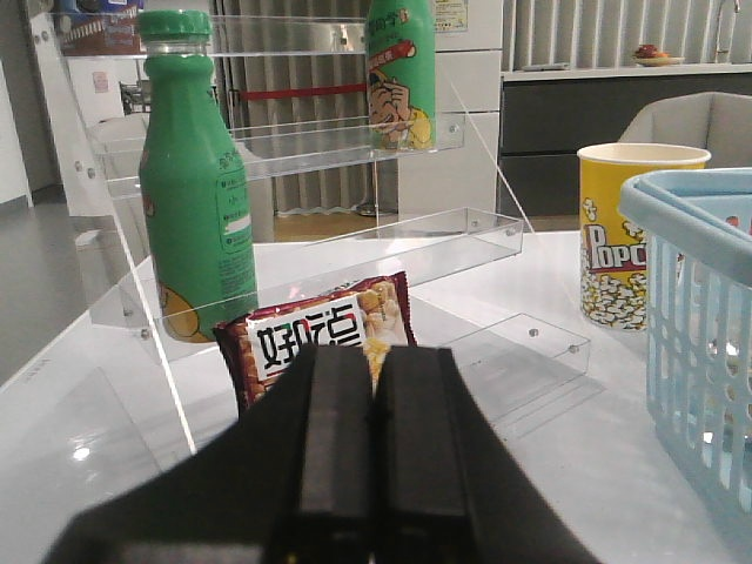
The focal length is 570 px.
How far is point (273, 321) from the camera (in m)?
0.355
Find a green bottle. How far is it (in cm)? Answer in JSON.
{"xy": [192, 170], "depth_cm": 34.6}
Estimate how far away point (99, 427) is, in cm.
47.0
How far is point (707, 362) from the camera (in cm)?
33.9
